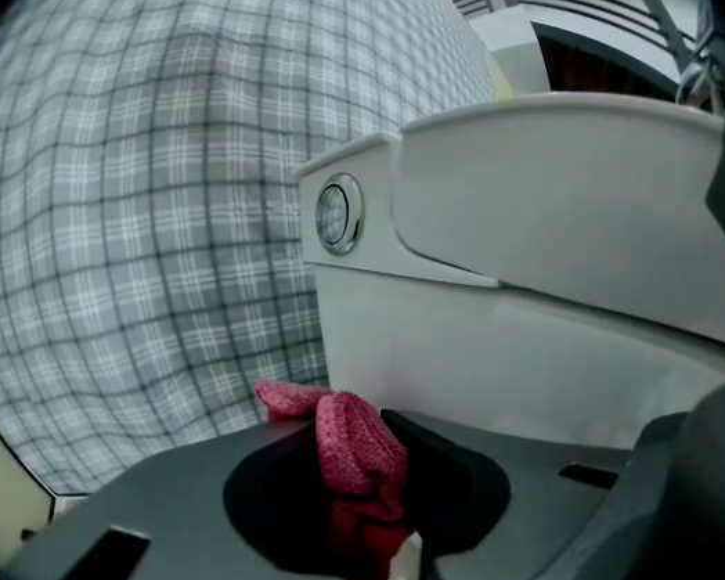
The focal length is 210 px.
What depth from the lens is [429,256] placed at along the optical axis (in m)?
0.083

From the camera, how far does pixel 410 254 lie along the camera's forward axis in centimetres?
8.9

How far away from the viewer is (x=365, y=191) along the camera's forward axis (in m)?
0.102

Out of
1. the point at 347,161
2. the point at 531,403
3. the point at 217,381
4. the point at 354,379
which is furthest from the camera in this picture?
the point at 217,381

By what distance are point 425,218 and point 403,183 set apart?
19 millimetres

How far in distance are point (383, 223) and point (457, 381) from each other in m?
0.080

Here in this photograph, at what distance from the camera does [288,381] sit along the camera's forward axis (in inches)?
12.84

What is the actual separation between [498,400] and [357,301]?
0.093m

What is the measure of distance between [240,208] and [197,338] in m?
0.186

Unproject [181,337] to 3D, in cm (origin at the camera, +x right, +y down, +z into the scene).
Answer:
(-24.4, 6.0, 22.8)

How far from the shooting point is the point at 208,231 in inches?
8.99

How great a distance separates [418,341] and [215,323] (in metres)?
0.278

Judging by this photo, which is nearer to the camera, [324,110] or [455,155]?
[455,155]

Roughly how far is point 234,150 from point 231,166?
0.078ft

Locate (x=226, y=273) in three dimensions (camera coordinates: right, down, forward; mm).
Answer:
(-180, -24, 250)

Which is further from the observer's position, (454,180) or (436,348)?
(436,348)

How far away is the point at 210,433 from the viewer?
0.249 metres

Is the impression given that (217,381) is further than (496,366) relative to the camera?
Yes

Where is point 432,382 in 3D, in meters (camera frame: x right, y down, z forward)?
(0.035, 0.046, 0.095)

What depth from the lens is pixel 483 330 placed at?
7.1 cm

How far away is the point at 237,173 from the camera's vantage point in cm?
23.3

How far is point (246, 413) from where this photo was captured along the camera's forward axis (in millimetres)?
294

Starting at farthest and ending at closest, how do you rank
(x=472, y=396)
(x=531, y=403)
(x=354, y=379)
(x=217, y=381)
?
1. (x=217, y=381)
2. (x=354, y=379)
3. (x=472, y=396)
4. (x=531, y=403)
